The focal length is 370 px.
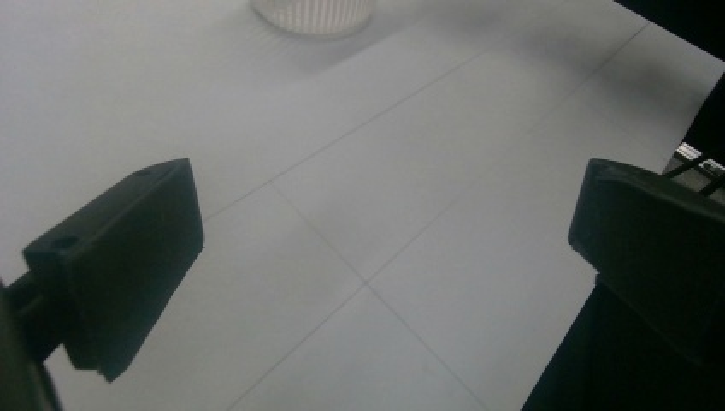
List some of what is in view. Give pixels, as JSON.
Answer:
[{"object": "white mesh basket", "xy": [313, 14]}]

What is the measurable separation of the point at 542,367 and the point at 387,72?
0.843 feet

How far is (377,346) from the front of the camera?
0.20 meters

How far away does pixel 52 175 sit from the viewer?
0.22m

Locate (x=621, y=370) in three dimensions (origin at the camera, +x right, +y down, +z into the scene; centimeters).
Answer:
(16.0, 10.2, 22.8)

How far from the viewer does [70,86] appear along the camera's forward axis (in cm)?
25.5

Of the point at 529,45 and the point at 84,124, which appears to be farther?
the point at 529,45

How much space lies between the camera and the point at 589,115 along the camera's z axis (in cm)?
36.0

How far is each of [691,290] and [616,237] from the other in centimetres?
1.6

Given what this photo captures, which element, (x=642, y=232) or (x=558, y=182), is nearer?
(x=642, y=232)

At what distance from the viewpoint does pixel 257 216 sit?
0.762ft

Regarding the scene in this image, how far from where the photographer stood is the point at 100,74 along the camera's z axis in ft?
0.87

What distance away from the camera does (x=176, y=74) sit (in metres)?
0.28

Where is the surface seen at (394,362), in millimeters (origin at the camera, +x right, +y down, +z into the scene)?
(17, 85, 202)

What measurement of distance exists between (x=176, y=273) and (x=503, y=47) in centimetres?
41.0

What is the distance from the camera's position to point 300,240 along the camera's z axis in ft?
0.75

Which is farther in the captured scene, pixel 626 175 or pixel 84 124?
pixel 84 124

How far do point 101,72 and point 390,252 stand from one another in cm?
24.5
